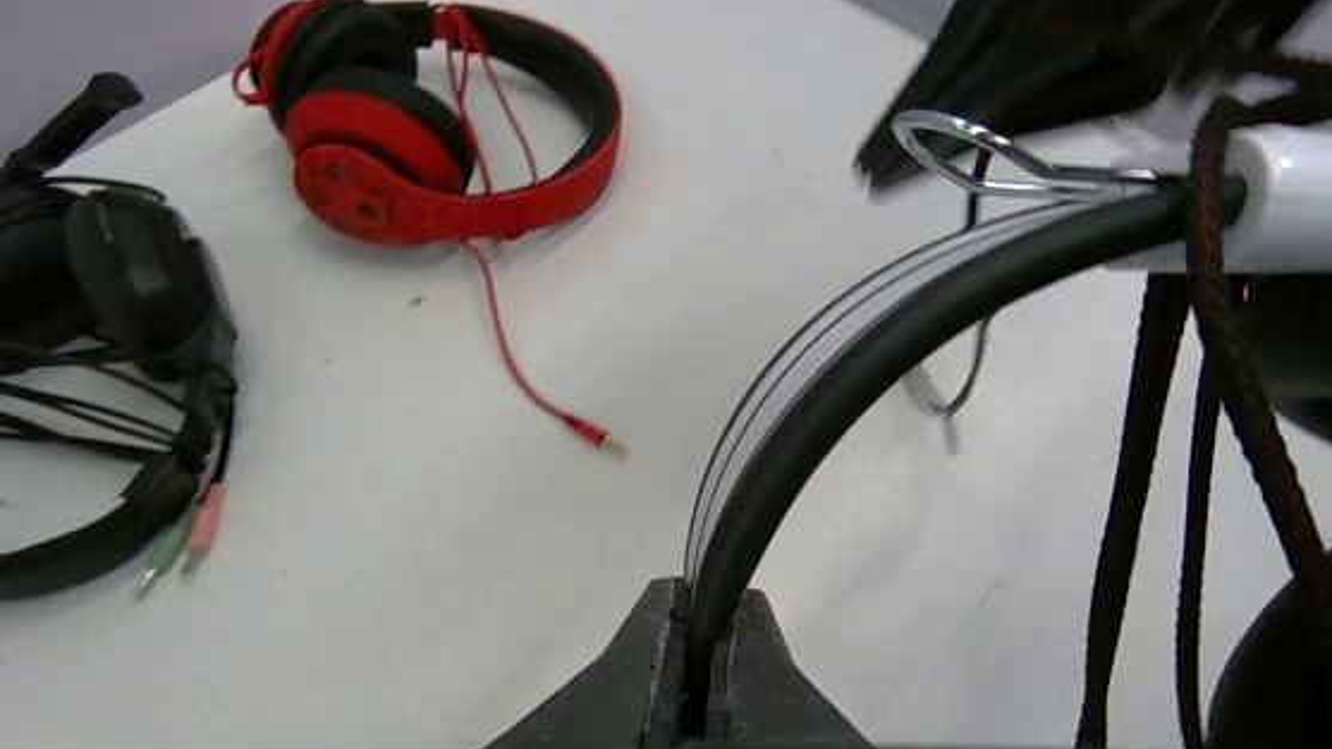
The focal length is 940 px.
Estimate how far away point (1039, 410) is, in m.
0.497
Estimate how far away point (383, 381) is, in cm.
46.6
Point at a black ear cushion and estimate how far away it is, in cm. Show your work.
Location: (343, 32)
Edges: (272, 71), (402, 29)
Apparent size = √((402 - 272)² + (71 - 29)²) = 137 px
Real size ≈ 7.2 cm
Depth = focal length × real size / apparent size = 940 × 7.2 / 137 = 49.4 cm
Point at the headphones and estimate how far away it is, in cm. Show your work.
Location: (386, 159)
Edges: (265, 108), (617, 144)
Apparent size = √((617 - 265)² + (144 - 108)²) = 354 px
Real size ≈ 18.0 cm
Depth = focal length × real size / apparent size = 940 × 18.0 / 354 = 47.8 cm
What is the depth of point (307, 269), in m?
0.496
